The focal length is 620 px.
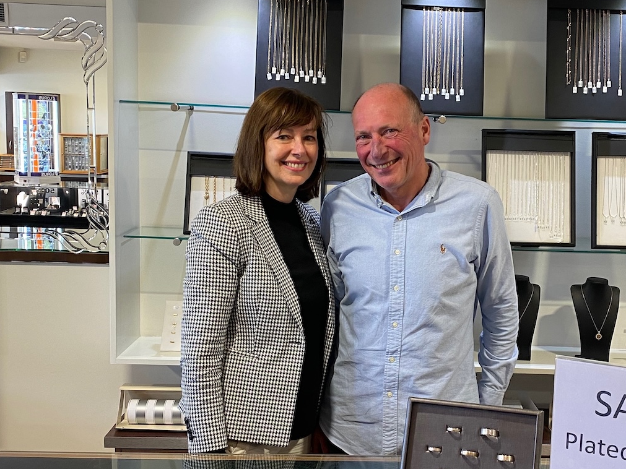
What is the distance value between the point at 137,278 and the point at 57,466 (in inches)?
53.8

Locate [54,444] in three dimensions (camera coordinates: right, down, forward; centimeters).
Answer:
(-110, 89, 261)

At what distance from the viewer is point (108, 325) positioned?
2561mm

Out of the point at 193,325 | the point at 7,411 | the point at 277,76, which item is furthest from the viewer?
the point at 7,411

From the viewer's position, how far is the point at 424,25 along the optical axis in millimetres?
2186

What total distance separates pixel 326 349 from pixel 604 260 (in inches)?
55.6

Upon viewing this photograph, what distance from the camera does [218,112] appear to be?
2384 mm

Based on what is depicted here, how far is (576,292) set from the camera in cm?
224

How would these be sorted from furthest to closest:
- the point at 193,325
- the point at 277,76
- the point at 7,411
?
the point at 7,411 → the point at 277,76 → the point at 193,325

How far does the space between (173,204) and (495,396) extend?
1.40 meters

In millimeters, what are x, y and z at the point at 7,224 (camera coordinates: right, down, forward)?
(-1249, -39, 2516)

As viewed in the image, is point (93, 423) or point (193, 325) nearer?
point (193, 325)

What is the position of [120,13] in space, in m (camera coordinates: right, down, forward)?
(-0.68, -0.78, 2.17)

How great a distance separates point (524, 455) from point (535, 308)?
55.1 inches

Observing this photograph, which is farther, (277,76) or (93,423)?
(93,423)

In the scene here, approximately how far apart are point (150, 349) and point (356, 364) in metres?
1.02

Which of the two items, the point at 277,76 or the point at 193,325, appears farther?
the point at 277,76

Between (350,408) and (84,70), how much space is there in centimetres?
172

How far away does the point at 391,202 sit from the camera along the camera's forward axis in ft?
5.45

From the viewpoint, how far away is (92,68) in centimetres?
245

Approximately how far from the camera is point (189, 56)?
239 centimetres

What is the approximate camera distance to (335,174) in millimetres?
2295

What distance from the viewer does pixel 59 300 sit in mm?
2552
